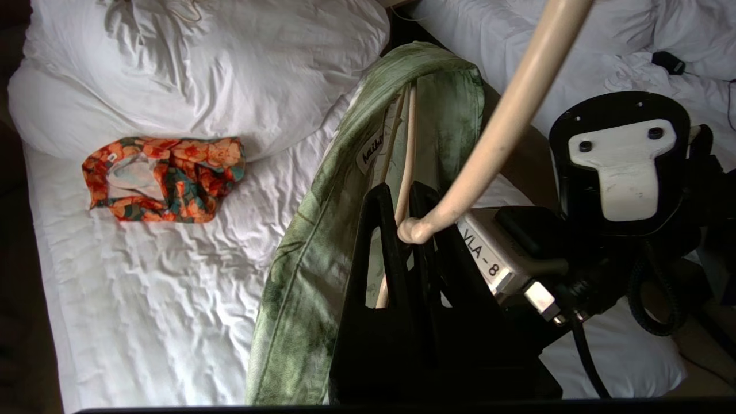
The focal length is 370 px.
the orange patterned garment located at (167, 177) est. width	0.228 metres
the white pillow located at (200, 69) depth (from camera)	0.967 metres
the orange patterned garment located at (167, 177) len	0.444 metres
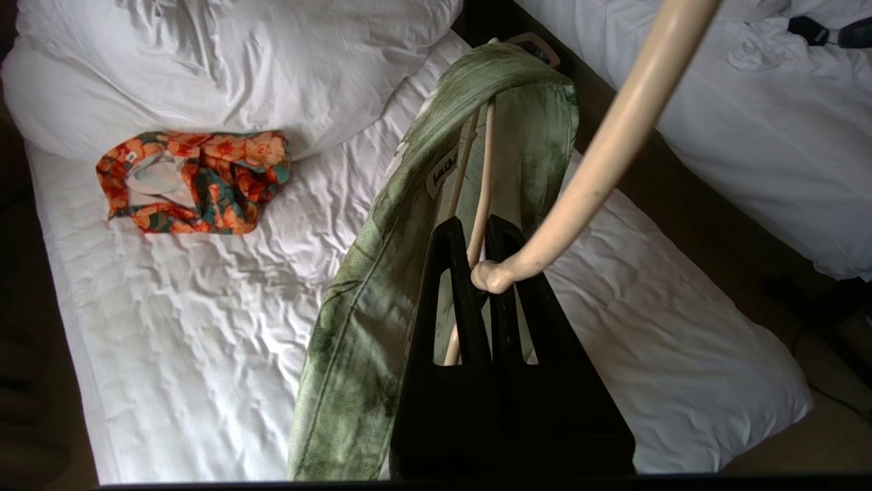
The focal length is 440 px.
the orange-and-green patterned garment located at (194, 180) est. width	0.227 metres
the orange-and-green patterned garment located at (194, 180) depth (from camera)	0.944 metres
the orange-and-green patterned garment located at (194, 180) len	0.450 metres
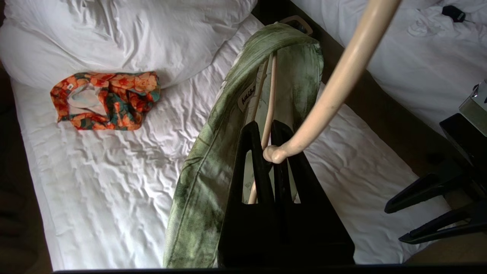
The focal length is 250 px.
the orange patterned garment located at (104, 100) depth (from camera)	0.929 metres
